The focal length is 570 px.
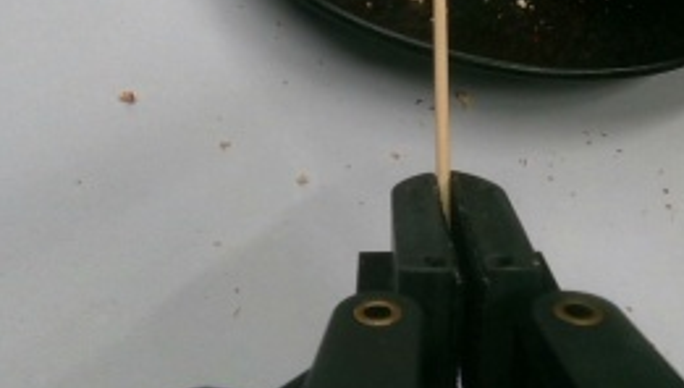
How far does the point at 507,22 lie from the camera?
6.76 inches

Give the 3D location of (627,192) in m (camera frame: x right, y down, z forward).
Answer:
(0.082, 0.000, 0.156)

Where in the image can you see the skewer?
(441, 32)

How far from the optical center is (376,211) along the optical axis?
0.490 ft

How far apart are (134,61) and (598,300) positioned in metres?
0.149

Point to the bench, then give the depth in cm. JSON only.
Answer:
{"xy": [24, 137], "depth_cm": 15.6}

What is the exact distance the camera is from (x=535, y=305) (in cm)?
7.0

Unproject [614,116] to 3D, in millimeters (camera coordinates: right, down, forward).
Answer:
(85, -24, 172)

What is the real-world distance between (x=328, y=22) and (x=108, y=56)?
0.068m

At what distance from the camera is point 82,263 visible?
0.138 m

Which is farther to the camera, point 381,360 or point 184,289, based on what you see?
point 184,289

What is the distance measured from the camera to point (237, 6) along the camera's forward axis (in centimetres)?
18.8

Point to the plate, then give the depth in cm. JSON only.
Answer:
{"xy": [664, 32], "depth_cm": 16.8}

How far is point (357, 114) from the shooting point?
166 mm

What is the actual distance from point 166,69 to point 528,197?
4.38 inches

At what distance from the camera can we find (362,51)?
181 mm

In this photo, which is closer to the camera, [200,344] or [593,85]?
[200,344]

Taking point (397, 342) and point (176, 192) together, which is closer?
point (397, 342)

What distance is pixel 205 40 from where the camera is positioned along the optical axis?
17.9 cm

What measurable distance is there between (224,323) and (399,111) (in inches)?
3.10
